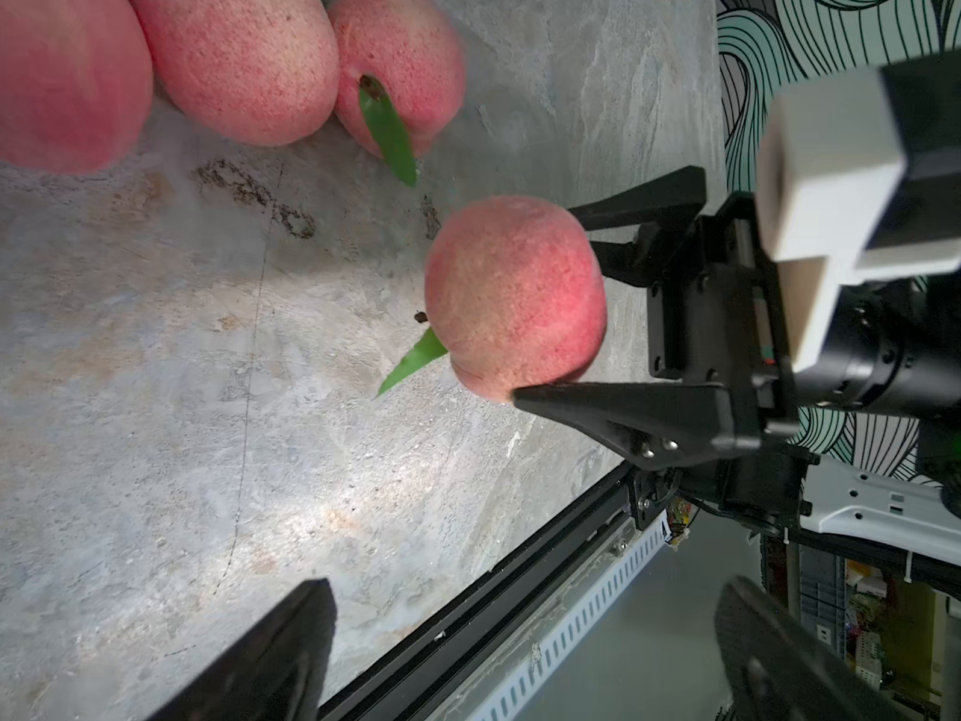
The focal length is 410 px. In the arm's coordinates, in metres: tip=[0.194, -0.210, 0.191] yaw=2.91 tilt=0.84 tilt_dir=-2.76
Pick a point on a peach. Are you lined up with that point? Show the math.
Peach: pixel (515, 288)
Where the gripper would land if it went straight down: (304, 455)
Error right in the image: about 0.040 m
Error up in the image: about 0.077 m
Image right, in the arm's axes = (cos(yaw), sin(yaw)) = (cos(2.91), sin(2.91)) = (-0.973, 0.230)
Image up, in the arm's axes = (-sin(yaw), cos(yaw)) = (-0.230, -0.973)
Move = error right * image right + error up * image up = 0.040 * (-0.973, 0.230) + 0.077 * (-0.230, -0.973) = (-0.057, -0.066) m
Goal = tip + move = (0.194, -0.210) + (-0.057, -0.066) = (0.137, -0.276) m
Length of the move = sqrt((-0.057)^2 + (-0.066)^2) = 0.087 m
Lined up (within 0.02 m)? 0.087 >= 0.02, so no
